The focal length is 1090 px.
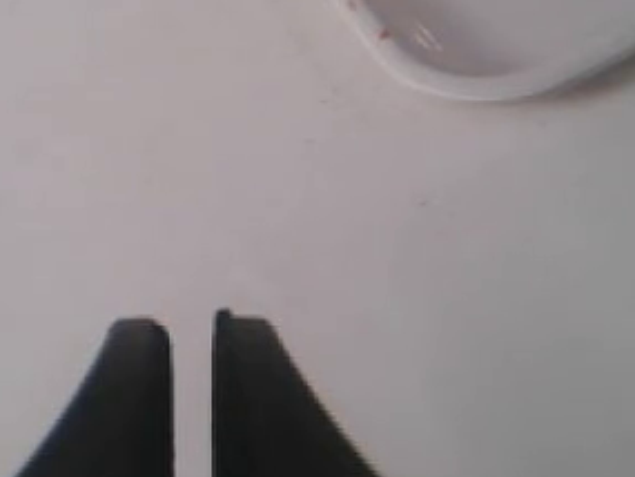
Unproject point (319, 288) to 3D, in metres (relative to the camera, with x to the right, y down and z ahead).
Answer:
(0.000, 0.014, 0.311)

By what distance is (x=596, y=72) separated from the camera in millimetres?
334

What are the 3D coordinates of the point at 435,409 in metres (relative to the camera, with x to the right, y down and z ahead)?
(0.029, 0.042, 0.291)

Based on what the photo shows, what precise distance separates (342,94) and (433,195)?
4.5 cm

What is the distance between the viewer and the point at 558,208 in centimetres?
31.6

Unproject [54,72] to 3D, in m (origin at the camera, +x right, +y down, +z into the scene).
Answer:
(-0.087, -0.055, 0.356)

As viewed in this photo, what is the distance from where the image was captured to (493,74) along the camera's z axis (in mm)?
337

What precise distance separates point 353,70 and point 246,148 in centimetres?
4.3

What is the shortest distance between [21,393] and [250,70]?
0.123 m

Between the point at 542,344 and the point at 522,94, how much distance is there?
0.075 meters

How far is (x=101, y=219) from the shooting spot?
0.328 meters

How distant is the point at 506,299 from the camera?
304 millimetres

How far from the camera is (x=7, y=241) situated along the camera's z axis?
1.075 feet

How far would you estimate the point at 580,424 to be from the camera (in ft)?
0.939

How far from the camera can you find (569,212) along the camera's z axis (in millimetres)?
315

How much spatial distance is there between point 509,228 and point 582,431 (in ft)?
0.189

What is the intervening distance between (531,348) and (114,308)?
0.385 ft

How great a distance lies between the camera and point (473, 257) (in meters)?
0.311
